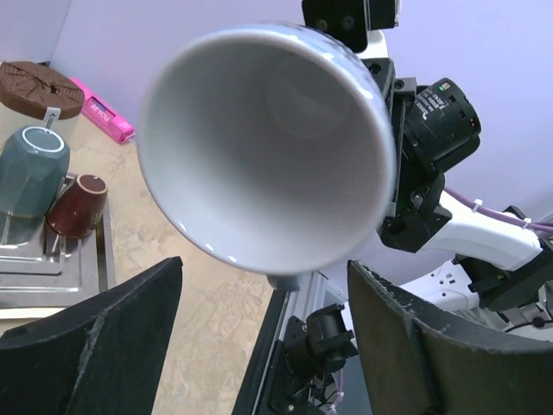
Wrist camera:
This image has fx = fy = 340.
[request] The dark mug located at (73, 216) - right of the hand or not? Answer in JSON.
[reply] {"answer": false}
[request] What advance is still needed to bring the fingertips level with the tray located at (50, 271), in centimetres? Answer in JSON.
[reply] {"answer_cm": 15.8}
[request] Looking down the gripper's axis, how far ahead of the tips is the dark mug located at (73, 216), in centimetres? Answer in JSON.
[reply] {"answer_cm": 23.4}
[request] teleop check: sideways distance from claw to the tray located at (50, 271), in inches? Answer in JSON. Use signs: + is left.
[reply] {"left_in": 11.9}
